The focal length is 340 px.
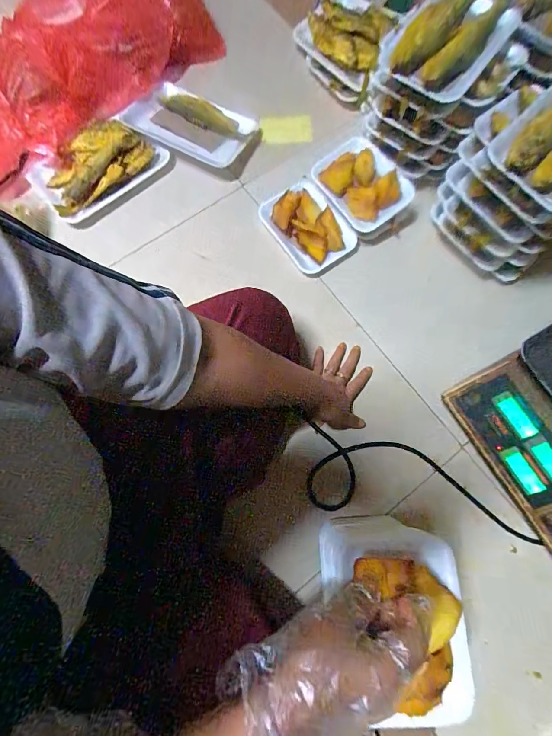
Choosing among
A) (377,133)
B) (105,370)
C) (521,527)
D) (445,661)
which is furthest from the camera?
(377,133)

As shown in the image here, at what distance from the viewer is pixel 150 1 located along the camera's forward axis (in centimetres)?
68.7

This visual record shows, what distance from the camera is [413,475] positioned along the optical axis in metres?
0.51

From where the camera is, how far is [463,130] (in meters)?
0.51

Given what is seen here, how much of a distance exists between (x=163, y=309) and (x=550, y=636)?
65.0cm

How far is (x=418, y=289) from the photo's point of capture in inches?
24.16

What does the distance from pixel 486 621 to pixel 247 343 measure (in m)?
0.52

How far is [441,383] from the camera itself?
63.9 cm

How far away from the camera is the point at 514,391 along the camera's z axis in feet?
1.49

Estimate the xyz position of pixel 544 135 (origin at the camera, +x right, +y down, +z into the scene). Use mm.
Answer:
(334, -289, 420)

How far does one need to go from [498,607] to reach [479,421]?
10.33 inches

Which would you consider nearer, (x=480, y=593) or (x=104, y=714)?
(x=104, y=714)

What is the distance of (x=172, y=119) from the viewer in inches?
25.19

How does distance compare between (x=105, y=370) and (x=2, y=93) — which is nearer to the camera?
(x=105, y=370)

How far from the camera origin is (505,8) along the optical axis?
48.5 cm

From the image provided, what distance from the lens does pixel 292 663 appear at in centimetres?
24.0

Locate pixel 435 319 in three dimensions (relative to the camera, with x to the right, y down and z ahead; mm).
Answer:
(296, -90, 627)

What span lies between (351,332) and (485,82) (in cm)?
38.5

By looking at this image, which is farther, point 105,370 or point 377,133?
point 377,133

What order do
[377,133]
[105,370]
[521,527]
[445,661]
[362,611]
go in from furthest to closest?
[377,133] > [521,527] > [445,661] > [362,611] > [105,370]

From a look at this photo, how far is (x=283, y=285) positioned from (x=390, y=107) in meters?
0.31

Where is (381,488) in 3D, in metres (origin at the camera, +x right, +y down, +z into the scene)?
(0.157, 0.180, 0.503)

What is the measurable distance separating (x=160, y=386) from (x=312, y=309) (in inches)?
15.39
